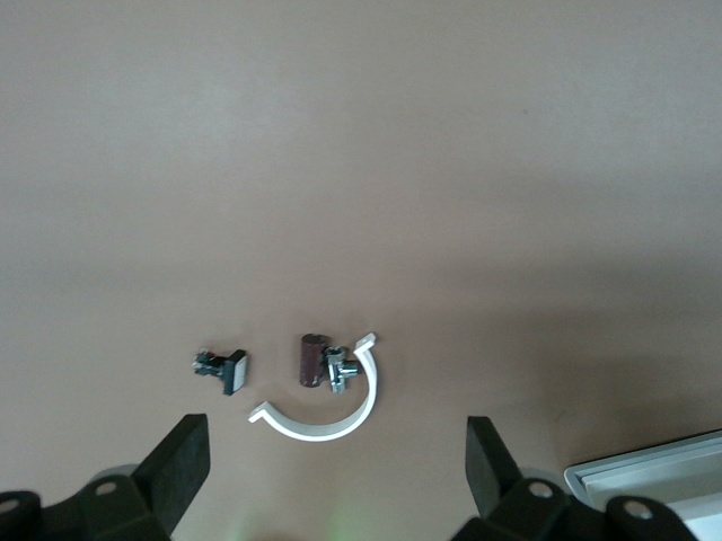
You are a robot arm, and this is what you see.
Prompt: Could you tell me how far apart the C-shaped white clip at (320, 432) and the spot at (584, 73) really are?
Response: 51.9 centimeters

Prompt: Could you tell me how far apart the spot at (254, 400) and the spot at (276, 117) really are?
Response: 35.9 centimeters

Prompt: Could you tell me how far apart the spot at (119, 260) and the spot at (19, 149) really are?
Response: 16.2 centimeters

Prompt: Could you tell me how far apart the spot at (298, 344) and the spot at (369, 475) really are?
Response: 21.8 centimeters

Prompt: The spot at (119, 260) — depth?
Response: 53.3 centimeters

